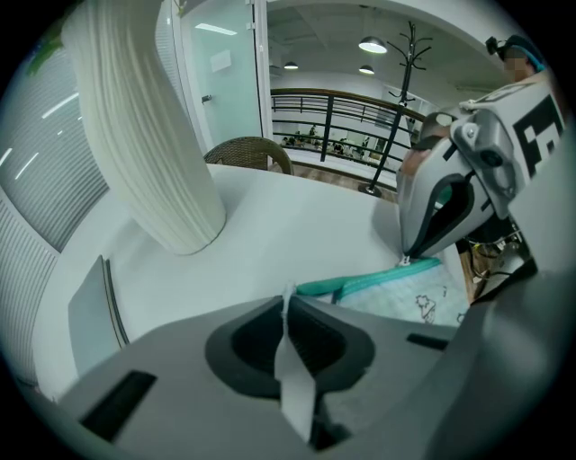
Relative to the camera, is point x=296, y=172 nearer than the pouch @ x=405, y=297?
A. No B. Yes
A.
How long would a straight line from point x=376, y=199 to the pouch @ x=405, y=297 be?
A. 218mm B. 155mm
B.
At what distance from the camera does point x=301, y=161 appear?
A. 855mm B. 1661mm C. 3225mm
B.
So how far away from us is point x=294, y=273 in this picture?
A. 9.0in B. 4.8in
B.
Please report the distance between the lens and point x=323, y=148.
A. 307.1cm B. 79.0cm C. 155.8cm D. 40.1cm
C.
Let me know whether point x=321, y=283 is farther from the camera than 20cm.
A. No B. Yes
A.
